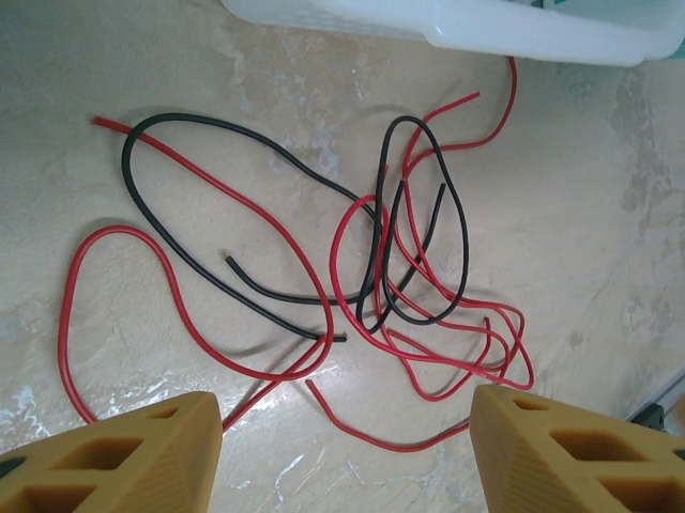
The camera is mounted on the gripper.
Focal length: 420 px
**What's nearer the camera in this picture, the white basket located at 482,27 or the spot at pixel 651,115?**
The white basket located at 482,27

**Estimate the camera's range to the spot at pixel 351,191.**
9.3in

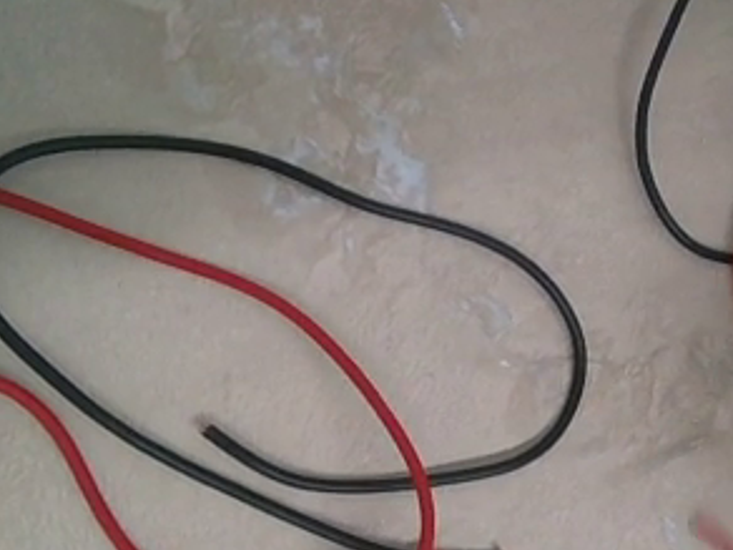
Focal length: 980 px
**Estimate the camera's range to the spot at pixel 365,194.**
9.8in

